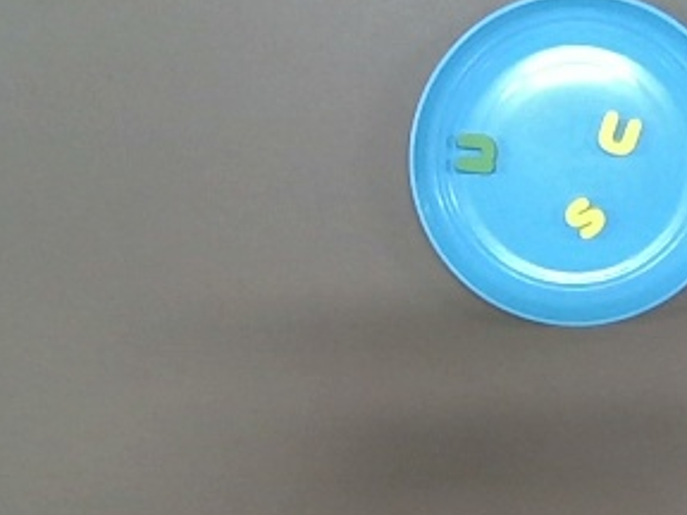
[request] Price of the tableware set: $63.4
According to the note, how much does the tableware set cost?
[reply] $63.4
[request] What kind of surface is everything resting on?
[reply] It is a plain, flat, grey-brown surface.
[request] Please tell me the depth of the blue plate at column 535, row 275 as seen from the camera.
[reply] 558mm
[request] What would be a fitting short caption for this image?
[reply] Toy letters on a blue plate
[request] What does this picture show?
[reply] A round blue plate holds three small letter-shaped pieces, one green and two yellow, on a plain grey-brown surface.
